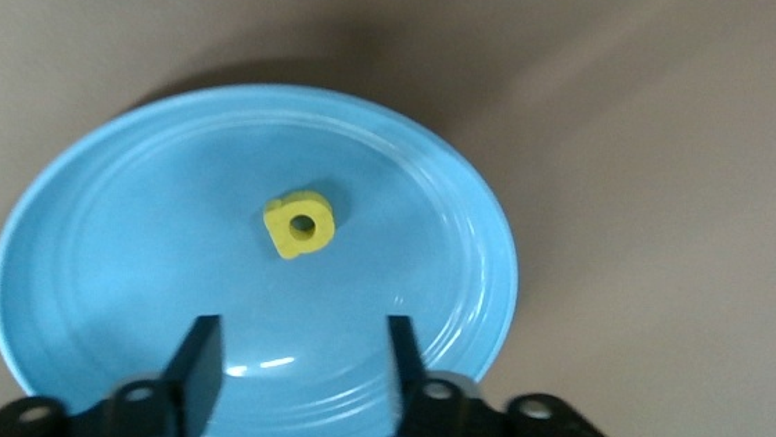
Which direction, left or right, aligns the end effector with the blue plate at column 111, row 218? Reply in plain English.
From the hand's current position, the blue plate at column 111, row 218 is to the left.
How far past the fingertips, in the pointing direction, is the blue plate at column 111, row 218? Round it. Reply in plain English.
Along the tool axis, the blue plate at column 111, row 218 sits beyond the tool tip by 3 centimeters.
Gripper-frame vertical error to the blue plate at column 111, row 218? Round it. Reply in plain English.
In the gripper's frame, the blue plate at column 111, row 218 sits relative to its pointing line, up or down, at 3 centimeters up.
